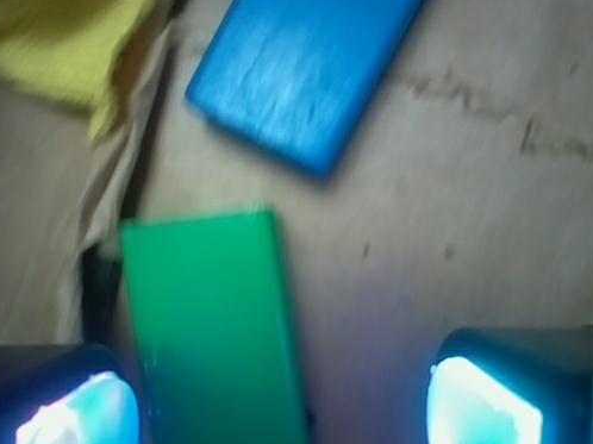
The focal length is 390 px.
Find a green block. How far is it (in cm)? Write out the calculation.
Pixel: (203, 276)
Opposite edges: (144, 378), (296, 353)
Span in the image = sqrt((296 - 144)**2 + (378 - 353)**2) = 154 px
True span ~ 2.9 cm
Distance = focal length * true span / span in the image = 390 * 2.9 / 154 = 7.3 cm
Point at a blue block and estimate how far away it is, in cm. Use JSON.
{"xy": [314, 24], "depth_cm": 6.5}
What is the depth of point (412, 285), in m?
0.079
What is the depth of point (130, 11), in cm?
7.4
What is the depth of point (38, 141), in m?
0.090
